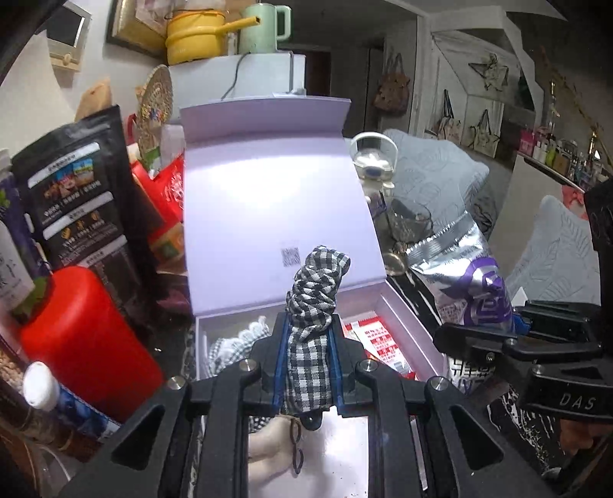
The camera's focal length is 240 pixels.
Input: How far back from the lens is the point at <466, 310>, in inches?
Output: 4.2 in.
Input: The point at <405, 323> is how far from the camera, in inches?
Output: 9.5 in.
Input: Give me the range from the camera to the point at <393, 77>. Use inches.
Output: 61.0 in.
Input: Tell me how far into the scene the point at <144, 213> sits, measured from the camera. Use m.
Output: 0.205 m.
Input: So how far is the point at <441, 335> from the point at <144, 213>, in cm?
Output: 28.0 cm.
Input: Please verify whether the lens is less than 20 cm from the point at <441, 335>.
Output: Yes.
